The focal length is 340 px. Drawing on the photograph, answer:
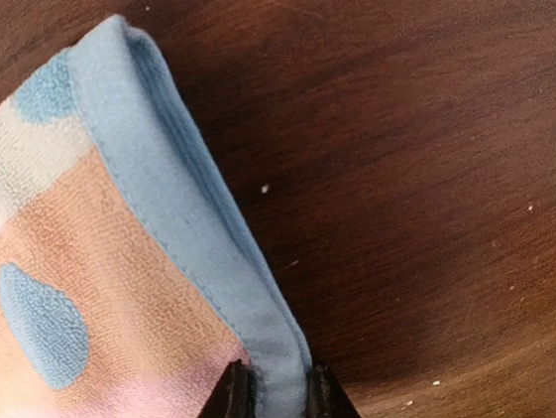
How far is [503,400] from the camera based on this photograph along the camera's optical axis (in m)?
0.09

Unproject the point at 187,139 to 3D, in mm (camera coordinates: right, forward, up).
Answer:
(-19, 69, 15)

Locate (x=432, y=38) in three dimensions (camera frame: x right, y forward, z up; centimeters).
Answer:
(3.5, 6.3, 3.7)

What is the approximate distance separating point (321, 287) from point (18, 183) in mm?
85

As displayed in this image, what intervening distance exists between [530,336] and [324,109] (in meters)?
0.10

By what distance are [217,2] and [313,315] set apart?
77 mm

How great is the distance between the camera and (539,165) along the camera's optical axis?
0.07 meters

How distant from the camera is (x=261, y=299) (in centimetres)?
7.5

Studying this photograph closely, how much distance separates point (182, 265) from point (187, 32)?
0.05 metres

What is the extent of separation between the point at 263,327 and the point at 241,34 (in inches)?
2.59

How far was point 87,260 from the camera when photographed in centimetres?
7.7

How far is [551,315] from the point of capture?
8.1 cm

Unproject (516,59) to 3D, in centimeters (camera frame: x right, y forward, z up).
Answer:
(5.9, 6.2, 3.6)

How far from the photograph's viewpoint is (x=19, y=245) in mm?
77

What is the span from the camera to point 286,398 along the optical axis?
3.09 inches

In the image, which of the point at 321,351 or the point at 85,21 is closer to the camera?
the point at 85,21

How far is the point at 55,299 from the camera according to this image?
82 mm

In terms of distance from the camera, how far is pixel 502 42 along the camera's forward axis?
61 mm

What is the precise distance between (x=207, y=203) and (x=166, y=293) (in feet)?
0.09

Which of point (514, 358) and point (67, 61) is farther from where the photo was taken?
point (514, 358)

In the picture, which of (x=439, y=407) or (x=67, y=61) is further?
(x=439, y=407)
